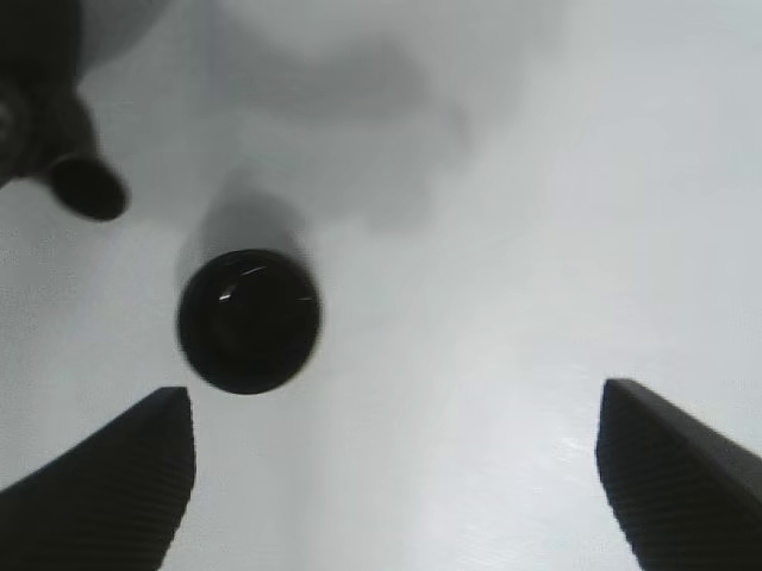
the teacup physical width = 6.0 cm
